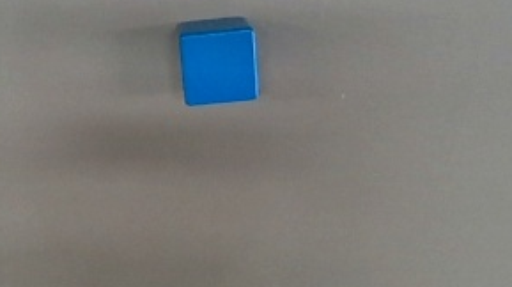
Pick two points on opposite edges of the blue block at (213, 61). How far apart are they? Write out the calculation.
Real size: about 5.2 cm
Edge pixels: (180, 65), (258, 57)
Size in pixels = sqrt((258 - 180)^2 + (65 - 57)^2) = 78 px
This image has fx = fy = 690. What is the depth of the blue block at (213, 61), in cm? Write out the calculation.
Distance from the camera = focal length * real size / size in pixels = 690 * 5.2 / 78 = 46.0 cm
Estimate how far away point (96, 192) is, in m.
0.532
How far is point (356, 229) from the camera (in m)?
0.542
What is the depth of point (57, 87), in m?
0.510
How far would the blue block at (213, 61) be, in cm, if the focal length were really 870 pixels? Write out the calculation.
Distance from the camera = focal length * real size / size in pixels = 870 * 5.2 / 78 = 58.0 cm
